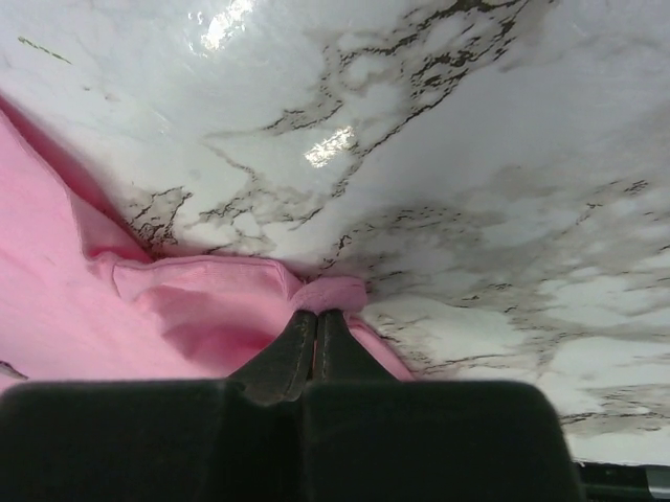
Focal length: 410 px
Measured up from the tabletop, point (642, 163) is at 0.0 centimeters.
